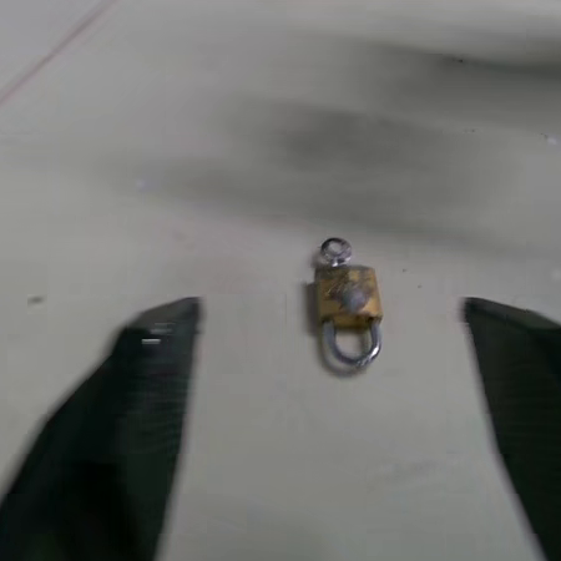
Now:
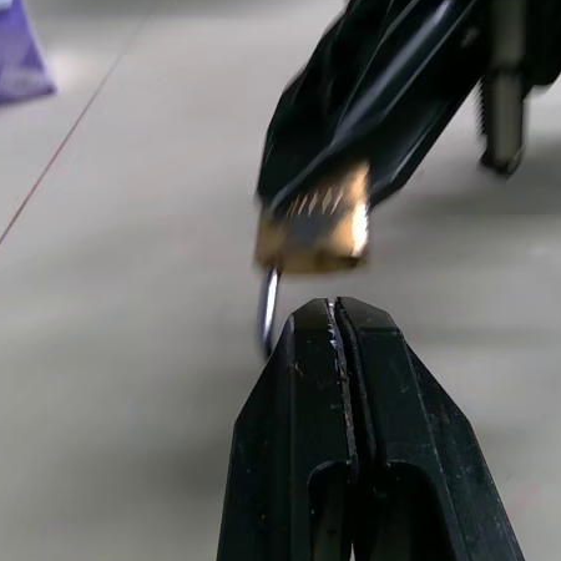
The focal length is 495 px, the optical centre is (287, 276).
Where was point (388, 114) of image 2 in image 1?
moved
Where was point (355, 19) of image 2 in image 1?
moved
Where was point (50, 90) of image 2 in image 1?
out of view
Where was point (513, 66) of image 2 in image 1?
moved
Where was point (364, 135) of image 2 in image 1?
moved
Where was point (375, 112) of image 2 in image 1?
moved
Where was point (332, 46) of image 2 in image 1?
moved
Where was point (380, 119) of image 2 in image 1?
moved
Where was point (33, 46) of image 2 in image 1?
out of view
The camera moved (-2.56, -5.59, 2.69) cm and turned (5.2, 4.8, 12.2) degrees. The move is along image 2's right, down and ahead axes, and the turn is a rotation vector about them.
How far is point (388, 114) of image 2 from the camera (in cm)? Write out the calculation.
Same point in image 1: it moved, so can't triangulate
Estimated depth ~ 9.3 cm
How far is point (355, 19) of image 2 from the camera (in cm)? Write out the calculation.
Same point in image 1: it moved, so can't triangulate
Estimated depth ~ 9.9 cm
